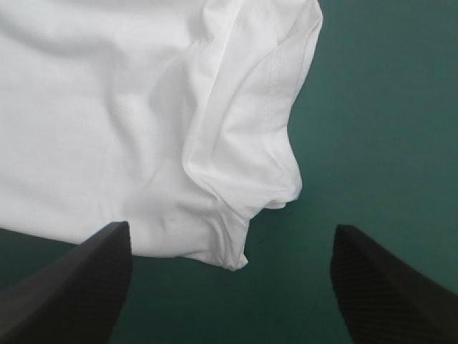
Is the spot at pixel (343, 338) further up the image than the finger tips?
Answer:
No.
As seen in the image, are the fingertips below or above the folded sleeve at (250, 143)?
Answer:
The fingertips appear below the folded sleeve at (250, 143) in the image.
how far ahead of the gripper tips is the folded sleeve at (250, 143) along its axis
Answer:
15 centimetres ahead.
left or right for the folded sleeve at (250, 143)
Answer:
Right!
